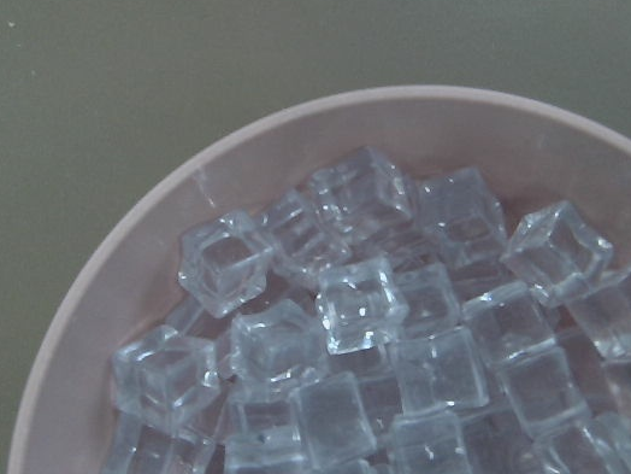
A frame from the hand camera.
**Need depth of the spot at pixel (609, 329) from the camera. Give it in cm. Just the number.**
17.2

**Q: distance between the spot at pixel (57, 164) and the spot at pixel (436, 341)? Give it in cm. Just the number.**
17.4

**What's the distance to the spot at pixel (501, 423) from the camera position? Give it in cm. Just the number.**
17.3

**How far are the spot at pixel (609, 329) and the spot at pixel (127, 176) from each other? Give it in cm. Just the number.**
19.0

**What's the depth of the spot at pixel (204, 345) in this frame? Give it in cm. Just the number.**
16.9

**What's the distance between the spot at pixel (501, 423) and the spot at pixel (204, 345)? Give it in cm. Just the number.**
9.3

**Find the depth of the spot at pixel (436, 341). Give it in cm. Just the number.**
17.4

